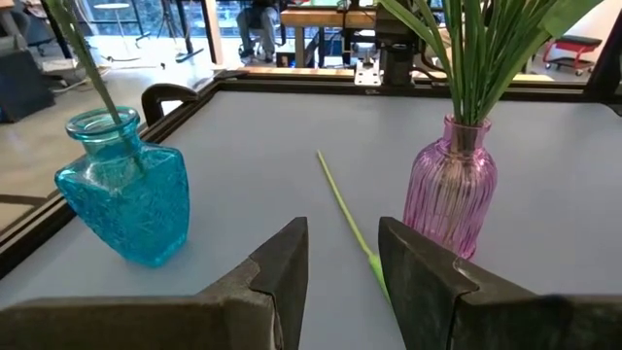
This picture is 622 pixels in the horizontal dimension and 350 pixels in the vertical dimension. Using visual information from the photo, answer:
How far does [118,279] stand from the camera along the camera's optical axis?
0.27 meters

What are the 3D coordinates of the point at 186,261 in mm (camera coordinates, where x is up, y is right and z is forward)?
(-75, -115, 283)

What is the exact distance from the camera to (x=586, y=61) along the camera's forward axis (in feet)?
11.73

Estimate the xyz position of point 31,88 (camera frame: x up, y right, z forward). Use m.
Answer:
(0.762, -2.412, 2.660)

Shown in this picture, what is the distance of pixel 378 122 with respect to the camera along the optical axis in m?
0.52

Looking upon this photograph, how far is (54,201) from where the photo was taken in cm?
32.9

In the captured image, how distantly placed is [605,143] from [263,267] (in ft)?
1.92

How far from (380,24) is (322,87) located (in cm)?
15.6

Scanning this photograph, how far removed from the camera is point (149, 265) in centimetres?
27.4

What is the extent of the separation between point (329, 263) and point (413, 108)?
389 millimetres

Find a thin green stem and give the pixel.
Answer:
[86, 59]

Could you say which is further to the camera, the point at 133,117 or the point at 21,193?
the point at 21,193

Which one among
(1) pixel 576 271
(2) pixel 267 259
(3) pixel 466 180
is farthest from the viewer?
(1) pixel 576 271

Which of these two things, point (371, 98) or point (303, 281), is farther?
point (371, 98)

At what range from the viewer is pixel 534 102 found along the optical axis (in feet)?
1.93

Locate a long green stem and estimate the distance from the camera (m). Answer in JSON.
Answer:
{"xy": [342, 210], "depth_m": 0.337}

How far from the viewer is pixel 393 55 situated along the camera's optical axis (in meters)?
0.60

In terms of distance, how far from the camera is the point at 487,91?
190 millimetres

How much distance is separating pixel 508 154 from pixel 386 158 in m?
0.17
